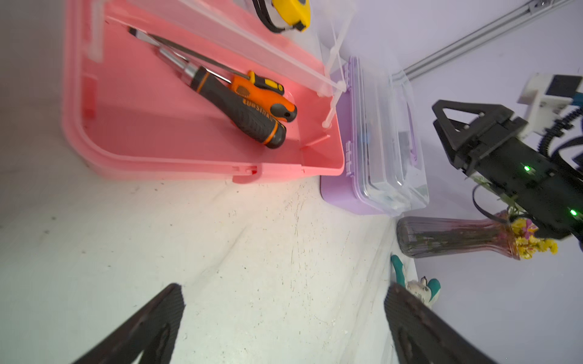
Input: How far forward, along the gripper's axis, is the black ridged rubber grip at pixel column 252, row 119 from the tips of the jaws?
(1) 34 cm (2) 18 cm
Output: 2
Input: In this wrist-cam shot, should you move up or down to point straight at the black ridged rubber grip at pixel column 252, row 119?
(1) down (2) up
Output: 2
Input: Ignoring left-right and up-down, how far ahead of the fingers along the gripper's pointing direction is the lid?
(1) 60 cm (2) 106 cm (3) 19 cm (4) 34 cm
Output: 3
Input: Please say whether the lid lies to the right of the robot's hand.
(1) No (2) Yes
Output: 2
Input: How far do I shift left or right to line up with the black ridged rubber grip at pixel column 252, row 119?
(1) left 4 cm (2) right 4 cm
Output: 1
